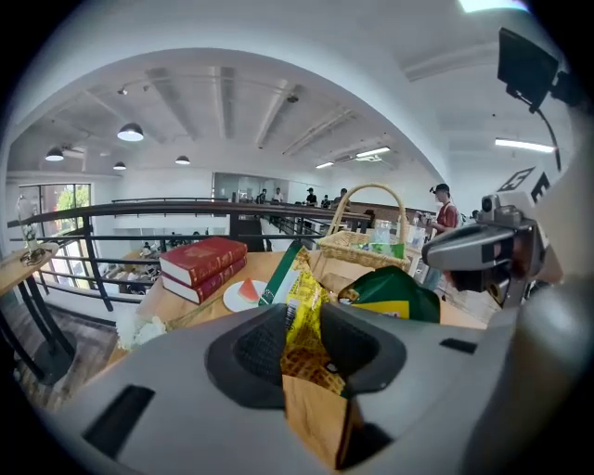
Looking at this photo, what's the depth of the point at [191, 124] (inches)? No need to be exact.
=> 119 in
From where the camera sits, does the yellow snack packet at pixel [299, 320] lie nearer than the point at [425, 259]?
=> Yes
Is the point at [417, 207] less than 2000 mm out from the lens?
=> No
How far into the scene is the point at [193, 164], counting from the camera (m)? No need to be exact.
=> 4.10 m
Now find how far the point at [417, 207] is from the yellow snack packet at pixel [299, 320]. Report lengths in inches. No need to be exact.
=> 200 in
